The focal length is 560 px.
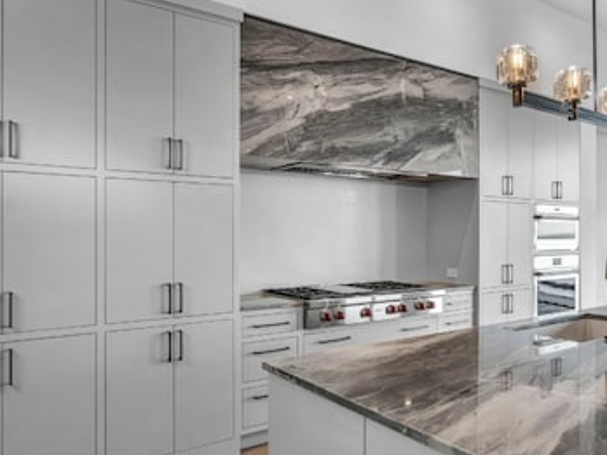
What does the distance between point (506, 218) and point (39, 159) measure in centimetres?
324

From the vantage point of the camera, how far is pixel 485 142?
4248 millimetres

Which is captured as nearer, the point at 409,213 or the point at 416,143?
the point at 416,143

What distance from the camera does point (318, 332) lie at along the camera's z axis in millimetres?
3518

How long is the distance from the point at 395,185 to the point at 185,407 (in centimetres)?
236

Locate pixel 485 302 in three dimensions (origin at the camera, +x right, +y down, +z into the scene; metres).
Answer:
(1.43, 0.59, 4.20)

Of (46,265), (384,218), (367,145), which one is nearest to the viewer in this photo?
(46,265)

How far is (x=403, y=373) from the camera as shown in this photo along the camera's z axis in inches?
66.5

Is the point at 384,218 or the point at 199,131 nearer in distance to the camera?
the point at 199,131

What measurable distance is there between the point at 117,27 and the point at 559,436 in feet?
8.99

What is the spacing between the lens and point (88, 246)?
2.87 meters

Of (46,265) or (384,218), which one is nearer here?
(46,265)

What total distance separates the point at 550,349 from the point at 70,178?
2.28m

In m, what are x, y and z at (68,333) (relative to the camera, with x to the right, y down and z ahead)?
(-1.07, 0.50, 2.82)

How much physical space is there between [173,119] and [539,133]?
3.11 meters

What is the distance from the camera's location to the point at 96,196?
2898mm

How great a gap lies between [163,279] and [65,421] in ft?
2.53

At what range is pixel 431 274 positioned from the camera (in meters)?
4.60

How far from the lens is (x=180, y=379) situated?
308cm

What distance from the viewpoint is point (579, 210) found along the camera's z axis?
4.90m

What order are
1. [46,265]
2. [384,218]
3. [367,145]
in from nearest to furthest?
[46,265]
[367,145]
[384,218]

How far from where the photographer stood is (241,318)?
3290 millimetres

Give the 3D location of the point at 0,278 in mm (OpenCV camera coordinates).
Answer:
(-1297, 224, 2701)
